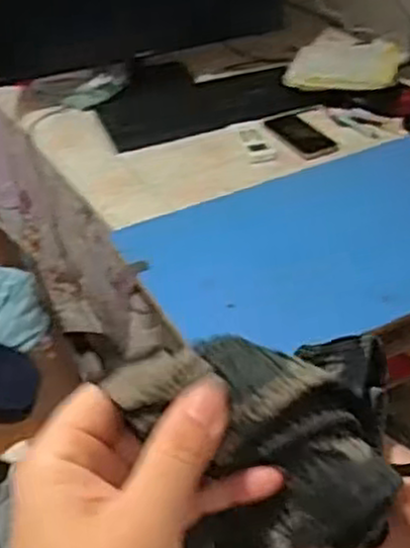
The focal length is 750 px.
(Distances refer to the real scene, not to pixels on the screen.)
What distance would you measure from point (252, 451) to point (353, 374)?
0.228 ft

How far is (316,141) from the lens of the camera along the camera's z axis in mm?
1502

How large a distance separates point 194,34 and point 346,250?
0.713 m

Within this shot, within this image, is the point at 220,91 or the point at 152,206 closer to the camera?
the point at 152,206

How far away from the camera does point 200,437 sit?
248 mm

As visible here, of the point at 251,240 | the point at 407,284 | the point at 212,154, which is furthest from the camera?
the point at 212,154

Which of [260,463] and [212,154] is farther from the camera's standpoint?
[212,154]

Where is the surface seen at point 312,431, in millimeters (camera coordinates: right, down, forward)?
(38, 56, 266)

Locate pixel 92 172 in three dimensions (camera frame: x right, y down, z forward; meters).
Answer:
(-0.215, -0.193, 1.446)

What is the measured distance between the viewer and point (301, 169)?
1397 mm

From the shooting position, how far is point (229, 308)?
3.607ft

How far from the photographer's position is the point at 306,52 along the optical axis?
172.2cm

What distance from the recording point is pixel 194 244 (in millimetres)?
1225

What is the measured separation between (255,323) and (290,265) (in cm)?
16.2

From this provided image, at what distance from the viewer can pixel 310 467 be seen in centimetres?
26.4

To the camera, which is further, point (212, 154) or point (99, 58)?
point (99, 58)

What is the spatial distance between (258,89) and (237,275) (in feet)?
1.964

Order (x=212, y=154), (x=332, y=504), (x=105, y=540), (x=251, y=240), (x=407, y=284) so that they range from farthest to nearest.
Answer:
(x=212, y=154) → (x=251, y=240) → (x=407, y=284) → (x=332, y=504) → (x=105, y=540)

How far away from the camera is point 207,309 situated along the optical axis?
3.606 feet

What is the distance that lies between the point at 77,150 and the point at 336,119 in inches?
20.68

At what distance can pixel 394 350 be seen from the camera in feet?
4.155

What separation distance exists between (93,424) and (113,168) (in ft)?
4.049

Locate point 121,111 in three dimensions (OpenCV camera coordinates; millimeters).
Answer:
(-175, -339, 1601)
